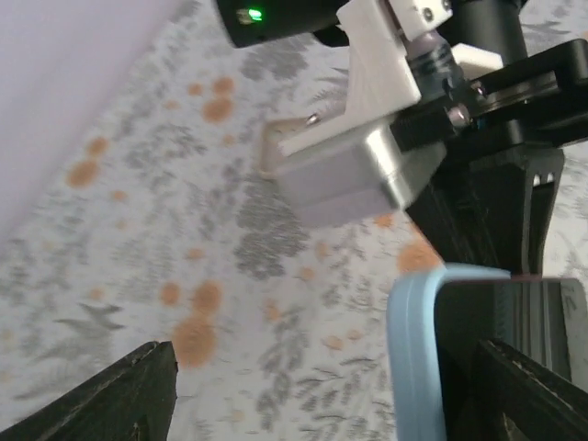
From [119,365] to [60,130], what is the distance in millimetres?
505

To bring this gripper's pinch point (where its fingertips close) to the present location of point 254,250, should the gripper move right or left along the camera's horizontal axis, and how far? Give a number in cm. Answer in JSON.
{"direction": "left", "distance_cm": 4.5}

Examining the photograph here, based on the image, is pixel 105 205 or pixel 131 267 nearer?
pixel 131 267

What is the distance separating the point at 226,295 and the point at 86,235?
18.5cm

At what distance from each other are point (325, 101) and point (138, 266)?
0.913 feet

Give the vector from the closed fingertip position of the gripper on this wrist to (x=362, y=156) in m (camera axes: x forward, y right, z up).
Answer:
(0.005, 0.010, 0.050)

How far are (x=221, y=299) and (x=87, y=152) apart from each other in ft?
0.914

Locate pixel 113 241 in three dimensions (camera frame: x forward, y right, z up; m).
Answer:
(0.438, -0.194, -0.022)

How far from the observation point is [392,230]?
1.241 ft

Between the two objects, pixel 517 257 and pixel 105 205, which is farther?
pixel 105 205

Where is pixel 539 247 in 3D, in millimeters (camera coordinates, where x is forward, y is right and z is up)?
(162, 104, -11)

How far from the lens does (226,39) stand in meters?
0.559

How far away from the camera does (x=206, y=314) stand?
1.239 feet

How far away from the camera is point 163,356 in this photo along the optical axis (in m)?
0.090

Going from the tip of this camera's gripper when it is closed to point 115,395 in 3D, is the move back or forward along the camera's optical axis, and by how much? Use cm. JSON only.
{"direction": "back", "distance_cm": 2.4}

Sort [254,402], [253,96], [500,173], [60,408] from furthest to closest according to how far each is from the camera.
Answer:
[253,96] → [254,402] → [500,173] → [60,408]

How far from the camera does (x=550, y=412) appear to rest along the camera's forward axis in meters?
0.061

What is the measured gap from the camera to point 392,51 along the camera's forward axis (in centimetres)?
8.9

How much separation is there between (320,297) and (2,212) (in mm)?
370

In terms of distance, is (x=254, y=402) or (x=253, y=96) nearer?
(x=254, y=402)

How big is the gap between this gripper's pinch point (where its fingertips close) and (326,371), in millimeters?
255

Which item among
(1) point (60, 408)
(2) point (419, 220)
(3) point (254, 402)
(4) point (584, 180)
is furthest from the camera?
(4) point (584, 180)

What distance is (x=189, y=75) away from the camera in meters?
0.539

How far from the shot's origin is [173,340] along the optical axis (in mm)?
372

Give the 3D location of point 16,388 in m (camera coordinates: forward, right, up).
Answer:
(0.382, -0.259, -0.156)

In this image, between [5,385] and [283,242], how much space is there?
11.56 inches

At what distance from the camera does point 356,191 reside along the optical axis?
0.106 meters
